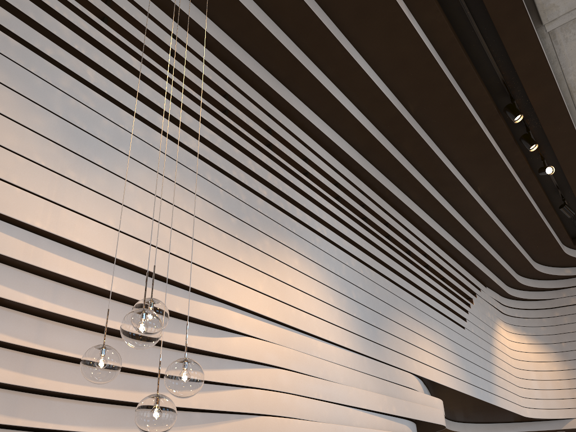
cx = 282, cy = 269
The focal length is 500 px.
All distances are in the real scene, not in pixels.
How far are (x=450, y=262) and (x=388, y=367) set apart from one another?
3502mm

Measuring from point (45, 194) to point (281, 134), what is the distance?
9.13ft

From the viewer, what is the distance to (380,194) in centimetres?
651

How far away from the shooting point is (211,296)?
11.2 ft

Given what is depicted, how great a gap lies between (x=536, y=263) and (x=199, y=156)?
831 cm

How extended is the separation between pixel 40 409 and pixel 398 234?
17.0ft

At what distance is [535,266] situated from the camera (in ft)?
31.6

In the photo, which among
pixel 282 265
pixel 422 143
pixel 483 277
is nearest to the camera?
pixel 282 265

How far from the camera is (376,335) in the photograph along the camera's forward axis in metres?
5.15

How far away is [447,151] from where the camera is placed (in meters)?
6.60

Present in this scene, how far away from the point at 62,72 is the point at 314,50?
2.71 meters

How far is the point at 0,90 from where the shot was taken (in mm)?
2552

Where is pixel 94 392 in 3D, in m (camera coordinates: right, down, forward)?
(-1.07, 0.70, 2.83)

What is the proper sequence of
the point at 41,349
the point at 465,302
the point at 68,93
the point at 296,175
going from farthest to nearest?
the point at 465,302 > the point at 296,175 > the point at 68,93 > the point at 41,349

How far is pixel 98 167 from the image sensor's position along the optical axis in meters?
2.91

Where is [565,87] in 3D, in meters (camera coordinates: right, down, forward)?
(3.48, -2.24, 6.11)

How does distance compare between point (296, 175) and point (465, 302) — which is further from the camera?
point (465, 302)

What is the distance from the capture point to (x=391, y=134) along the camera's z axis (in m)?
5.99

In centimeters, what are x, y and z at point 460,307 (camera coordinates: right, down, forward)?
(285, 61, 789)

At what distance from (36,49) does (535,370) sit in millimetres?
9773

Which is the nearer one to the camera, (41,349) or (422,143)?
(41,349)

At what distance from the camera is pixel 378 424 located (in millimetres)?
4608

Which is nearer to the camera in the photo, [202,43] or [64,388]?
[64,388]
